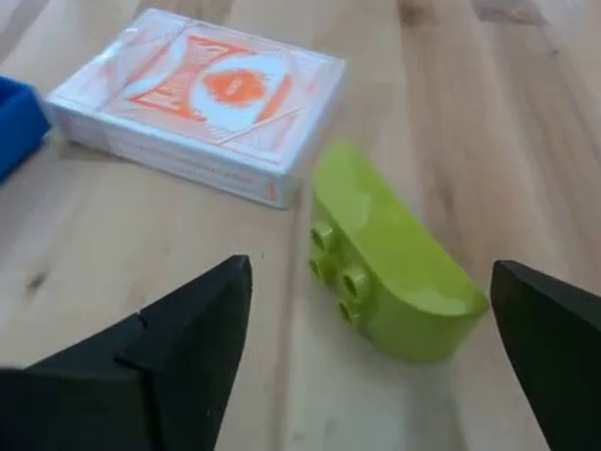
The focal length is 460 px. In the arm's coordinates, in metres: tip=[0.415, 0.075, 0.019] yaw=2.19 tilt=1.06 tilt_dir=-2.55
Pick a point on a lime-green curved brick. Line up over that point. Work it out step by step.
Lime-green curved brick: at (389, 270)
Going straight down, the gripper lands at: (373, 285)
Error right in the picture ≈ 0.004 m
Error up in the picture ≈ 0.002 m
Picture right, in the arm's axes = (cos(yaw), sin(yaw)) = (cos(2.19), sin(2.19)) = (-0.580, 0.814)
Picture up, in the arm's axes = (-sin(yaw), cos(yaw)) = (-0.814, -0.580)
Move = error right × picture right + error up × picture up = 0.004 × (-0.580, 0.814) + 0.002 × (-0.814, -0.580) = (-0.004, 0.002) m
Goal = tip + move = (0.415, 0.075) + (-0.004, 0.002) = (0.411, 0.077) m
Distance to move = √((-0.004)² + 0.002²) = 0.004 m
Lined up to begin with (within 0.02 m)? 0.004 < 0.02, so yes
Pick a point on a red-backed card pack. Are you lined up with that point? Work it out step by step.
Red-backed card pack: at (200, 101)
Going straight down, the gripper lands at: (373, 285)
Error right in the picture ≈ -0.057 m
Error up in the picture ≈ 0.076 m
Picture right, in the arm's axes = (cos(yaw), sin(yaw)) = (cos(2.19), sin(2.19)) = (-0.580, 0.814)
Picture up, in the arm's axes = (-sin(yaw), cos(yaw)) = (-0.814, -0.580)
Move = error right × picture right + error up × picture up = -0.057 × (-0.580, 0.814) + 0.076 × (-0.814, -0.580) = (-0.029, -0.090) m
Goal = tip + move = (0.415, 0.075) + (-0.029, -0.090) = (0.386, -0.015) m
Distance to move = √((-0.029)² + (-0.090)²) = 0.095 m
Lined up (within 0.02 m)? 0.095 ≥ 0.02, so no
